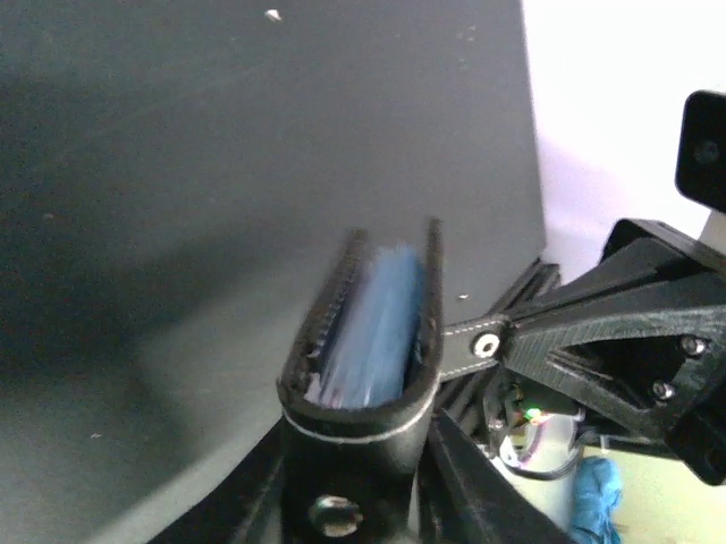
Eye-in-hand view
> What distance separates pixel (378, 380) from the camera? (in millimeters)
78 millimeters.
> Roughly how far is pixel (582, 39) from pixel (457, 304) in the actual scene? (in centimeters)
48.9 centimeters.
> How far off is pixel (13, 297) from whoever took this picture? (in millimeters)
119 millimeters.
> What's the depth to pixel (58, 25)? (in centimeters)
13.0 centimeters.
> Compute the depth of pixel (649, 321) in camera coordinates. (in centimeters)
14.7 centimeters.
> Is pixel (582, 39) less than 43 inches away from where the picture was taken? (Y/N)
Y.
